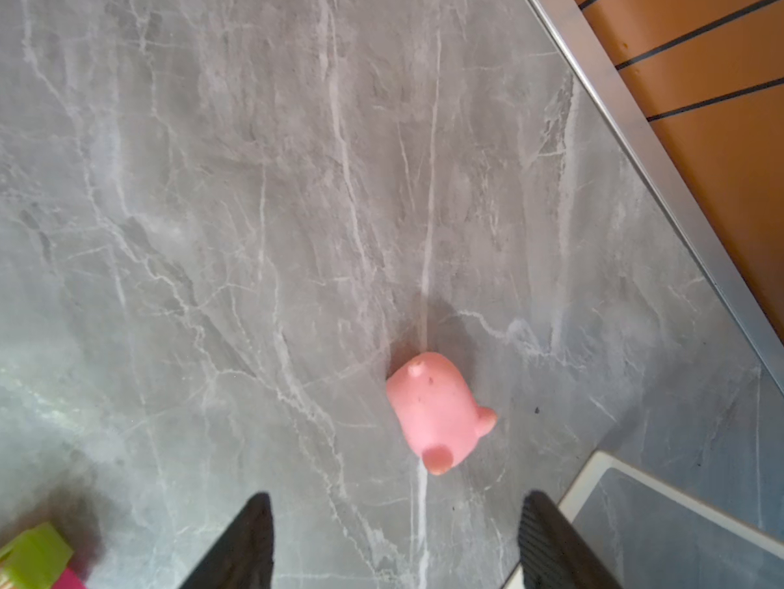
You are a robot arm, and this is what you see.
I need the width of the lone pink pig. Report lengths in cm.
~4.0 cm
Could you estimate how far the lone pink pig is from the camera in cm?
~15.8 cm
